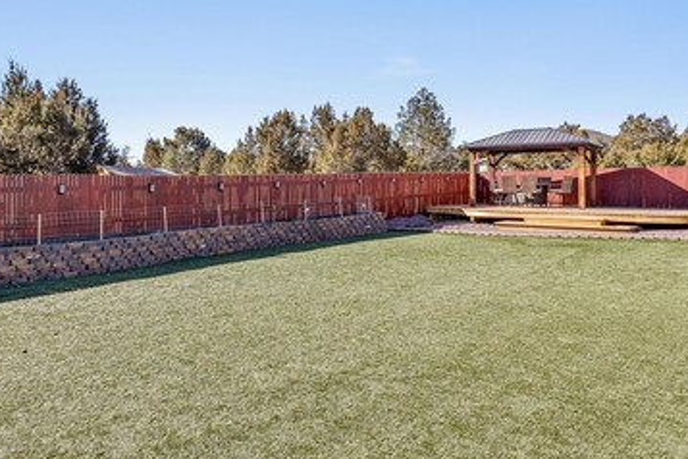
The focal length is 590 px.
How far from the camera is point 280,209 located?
15.8 metres

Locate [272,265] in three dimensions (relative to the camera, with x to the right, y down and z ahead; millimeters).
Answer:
(-1338, 630, 10888)

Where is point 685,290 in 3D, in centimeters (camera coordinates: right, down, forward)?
(465, 79, 881)

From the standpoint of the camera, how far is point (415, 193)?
21164mm

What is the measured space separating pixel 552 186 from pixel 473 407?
1985 cm

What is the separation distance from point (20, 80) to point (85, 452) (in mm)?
32637

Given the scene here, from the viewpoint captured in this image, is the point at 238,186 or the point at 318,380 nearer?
the point at 318,380

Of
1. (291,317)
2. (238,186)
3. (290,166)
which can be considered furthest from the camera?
(290,166)

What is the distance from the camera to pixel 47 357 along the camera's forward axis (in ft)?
16.4

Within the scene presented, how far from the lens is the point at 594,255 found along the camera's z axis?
12.4 m

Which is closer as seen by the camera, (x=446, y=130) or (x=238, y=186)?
(x=238, y=186)

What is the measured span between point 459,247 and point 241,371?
947cm

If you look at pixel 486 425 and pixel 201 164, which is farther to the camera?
pixel 201 164

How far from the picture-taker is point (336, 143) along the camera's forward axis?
36.6 m

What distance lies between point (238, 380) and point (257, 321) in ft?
6.36

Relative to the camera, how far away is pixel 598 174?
2276 cm

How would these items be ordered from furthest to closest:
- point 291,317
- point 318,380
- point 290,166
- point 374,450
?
point 290,166 > point 291,317 > point 318,380 > point 374,450

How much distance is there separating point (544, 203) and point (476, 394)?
19.3 m

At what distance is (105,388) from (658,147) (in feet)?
103

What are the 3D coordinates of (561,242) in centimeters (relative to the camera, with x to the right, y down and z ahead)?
(510, 24, 1476)

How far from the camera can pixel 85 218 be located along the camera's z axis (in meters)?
11.5

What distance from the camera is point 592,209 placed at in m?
19.8

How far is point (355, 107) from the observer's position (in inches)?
1499
